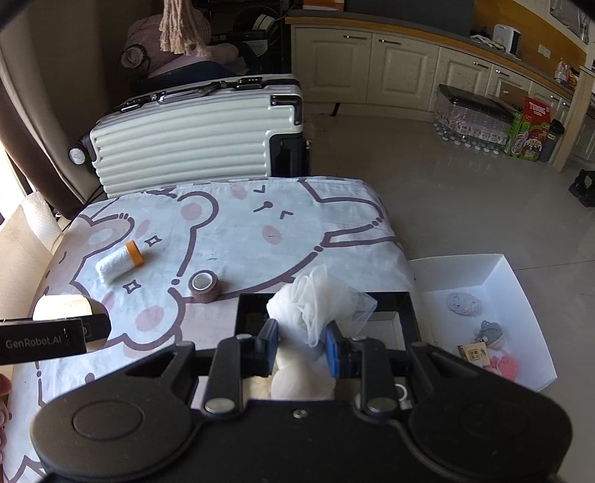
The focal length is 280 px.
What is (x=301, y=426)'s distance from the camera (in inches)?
1.99

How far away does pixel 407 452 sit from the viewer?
4.1 cm

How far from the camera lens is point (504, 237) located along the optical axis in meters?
0.711

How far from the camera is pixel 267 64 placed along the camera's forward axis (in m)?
0.953

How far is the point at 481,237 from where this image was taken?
708mm

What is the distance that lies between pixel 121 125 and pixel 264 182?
1.088ft

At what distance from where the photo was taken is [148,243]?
44.9 cm

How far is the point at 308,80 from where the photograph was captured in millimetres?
1105

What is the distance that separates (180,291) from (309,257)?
0.667ft

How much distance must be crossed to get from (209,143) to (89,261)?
1.101 feet

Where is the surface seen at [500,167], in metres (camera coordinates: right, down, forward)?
(0.929, -0.426, 1.013)

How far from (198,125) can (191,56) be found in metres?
0.313

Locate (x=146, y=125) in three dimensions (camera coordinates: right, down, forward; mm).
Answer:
(-307, -260, 433)

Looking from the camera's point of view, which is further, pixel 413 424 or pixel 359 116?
pixel 359 116

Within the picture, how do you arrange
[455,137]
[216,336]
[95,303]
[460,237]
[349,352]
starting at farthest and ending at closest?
[455,137]
[460,237]
[216,336]
[95,303]
[349,352]

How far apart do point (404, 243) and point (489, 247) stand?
28.7 centimetres

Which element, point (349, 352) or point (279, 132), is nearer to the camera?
point (349, 352)

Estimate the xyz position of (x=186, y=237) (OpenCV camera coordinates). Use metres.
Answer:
(-0.205, -0.037, 0.456)

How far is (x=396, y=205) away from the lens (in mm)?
788

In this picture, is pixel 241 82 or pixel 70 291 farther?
pixel 241 82

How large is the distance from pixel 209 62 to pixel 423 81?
106.8 cm

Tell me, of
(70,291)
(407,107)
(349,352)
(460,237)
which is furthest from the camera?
(407,107)

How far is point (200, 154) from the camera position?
504 millimetres
